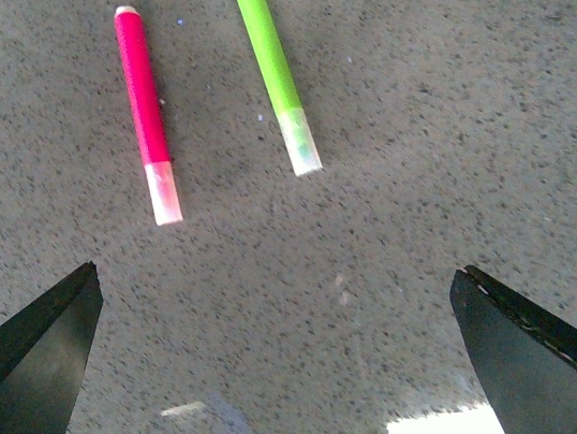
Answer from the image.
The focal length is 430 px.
- the pink pen width estimate (m): 0.015
- approx. length of the pink pen (m): 0.129
